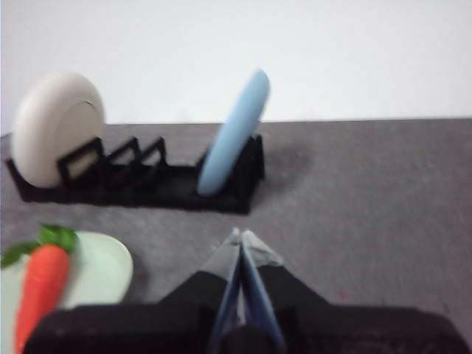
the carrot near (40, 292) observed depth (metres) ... 0.327
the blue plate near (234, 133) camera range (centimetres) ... 39.5
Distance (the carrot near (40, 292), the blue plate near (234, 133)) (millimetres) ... 260
